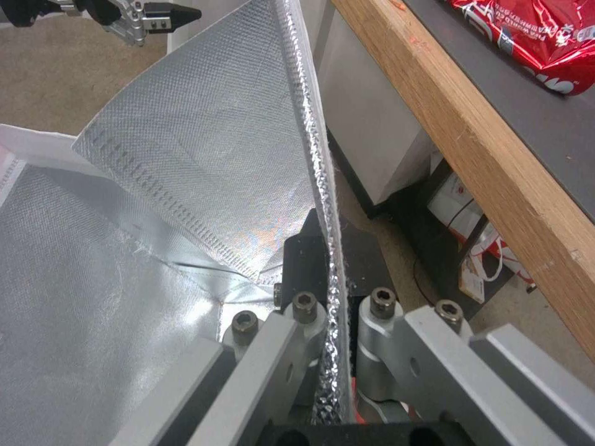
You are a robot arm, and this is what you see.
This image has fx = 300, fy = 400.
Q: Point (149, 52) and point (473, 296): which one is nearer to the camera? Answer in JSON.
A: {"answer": "point (473, 296)"}
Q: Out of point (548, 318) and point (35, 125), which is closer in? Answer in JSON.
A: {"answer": "point (35, 125)"}
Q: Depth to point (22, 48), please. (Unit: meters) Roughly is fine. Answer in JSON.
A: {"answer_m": 1.08}
